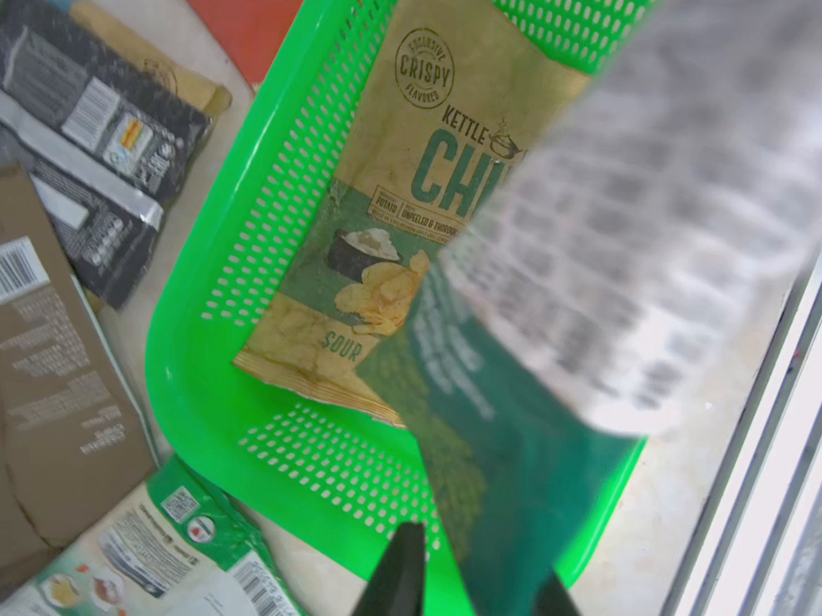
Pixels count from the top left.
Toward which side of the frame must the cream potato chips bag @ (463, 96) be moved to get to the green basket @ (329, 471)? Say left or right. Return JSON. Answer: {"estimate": "left"}
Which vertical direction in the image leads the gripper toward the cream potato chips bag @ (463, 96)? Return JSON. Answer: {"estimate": "up"}
